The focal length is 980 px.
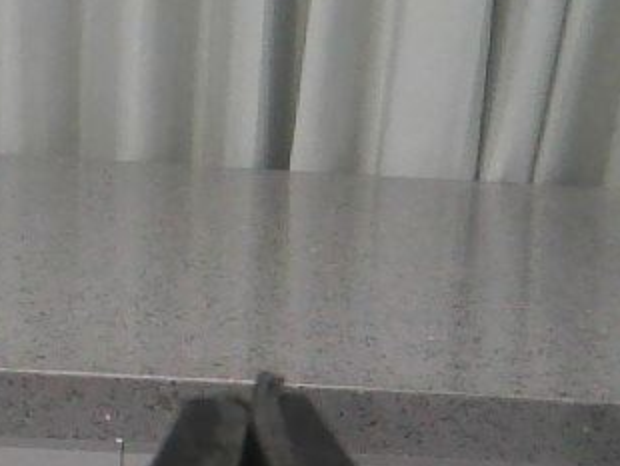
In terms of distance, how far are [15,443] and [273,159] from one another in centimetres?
67.7

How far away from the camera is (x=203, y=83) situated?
1138mm

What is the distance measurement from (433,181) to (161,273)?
498 mm

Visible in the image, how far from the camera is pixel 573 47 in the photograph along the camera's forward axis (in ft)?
3.672

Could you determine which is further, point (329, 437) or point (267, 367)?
point (267, 367)

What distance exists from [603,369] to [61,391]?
309 millimetres

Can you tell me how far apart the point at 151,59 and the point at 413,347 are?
62.1 centimetres

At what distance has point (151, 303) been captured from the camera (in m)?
0.644

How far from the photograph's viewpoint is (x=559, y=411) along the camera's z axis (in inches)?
21.08

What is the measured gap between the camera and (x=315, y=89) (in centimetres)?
112.1

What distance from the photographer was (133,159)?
1135 millimetres

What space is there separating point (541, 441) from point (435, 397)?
6.3 centimetres

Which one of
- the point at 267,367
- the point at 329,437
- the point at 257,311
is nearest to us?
the point at 329,437

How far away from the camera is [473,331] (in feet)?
2.086

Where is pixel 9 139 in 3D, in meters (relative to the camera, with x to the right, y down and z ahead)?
(-0.350, -0.109, 1.120)

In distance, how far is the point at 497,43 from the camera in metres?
1.136

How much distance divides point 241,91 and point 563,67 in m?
0.363

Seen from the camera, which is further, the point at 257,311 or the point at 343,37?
the point at 343,37

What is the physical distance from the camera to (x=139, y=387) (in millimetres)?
522

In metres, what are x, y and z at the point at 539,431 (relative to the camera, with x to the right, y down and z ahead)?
(0.122, 0.106, 0.538)

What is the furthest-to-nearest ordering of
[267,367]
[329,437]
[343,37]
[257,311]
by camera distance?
[343,37] > [257,311] > [267,367] > [329,437]

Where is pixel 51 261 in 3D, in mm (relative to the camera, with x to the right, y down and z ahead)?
(-193, 21, 719)
